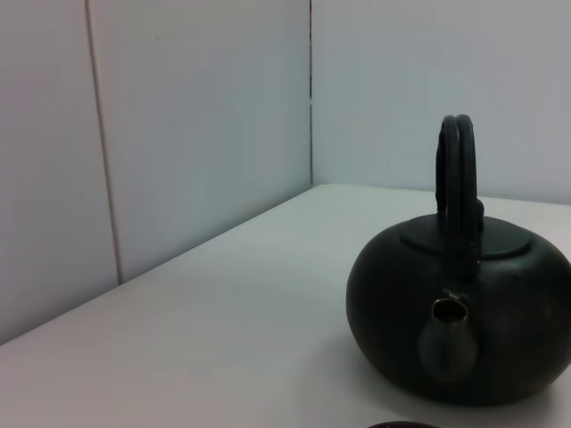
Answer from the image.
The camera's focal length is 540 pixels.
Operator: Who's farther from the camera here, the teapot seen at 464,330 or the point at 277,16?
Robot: the point at 277,16
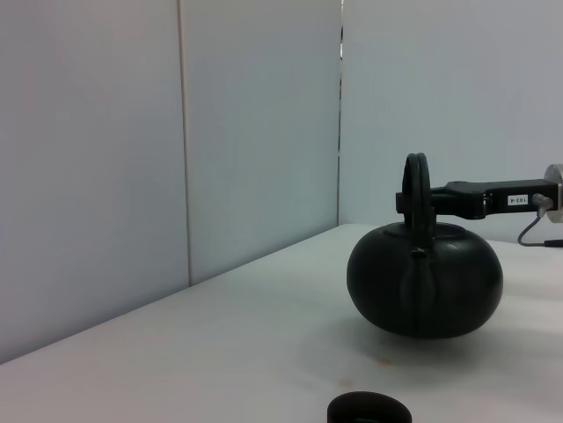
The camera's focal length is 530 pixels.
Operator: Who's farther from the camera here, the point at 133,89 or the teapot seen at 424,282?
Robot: the point at 133,89
